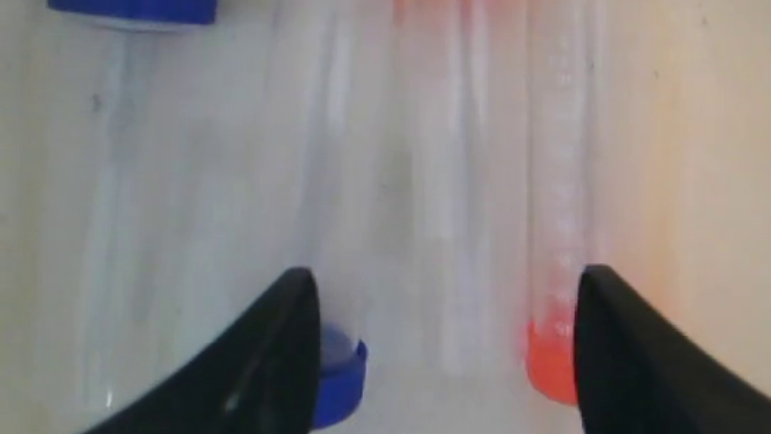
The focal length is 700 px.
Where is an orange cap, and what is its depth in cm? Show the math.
Pixel: (551, 366)
Endpoints: (551, 336), (551, 399)
Size in the image = 399 − 336 = 63 px
Actual size ≈ 1.6 cm
Depth = focal length × actual size ÷ size in the image = 700 × 1.6 ÷ 63 = 17.8 cm
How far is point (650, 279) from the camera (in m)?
0.188
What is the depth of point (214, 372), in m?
0.084
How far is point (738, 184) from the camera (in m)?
0.187
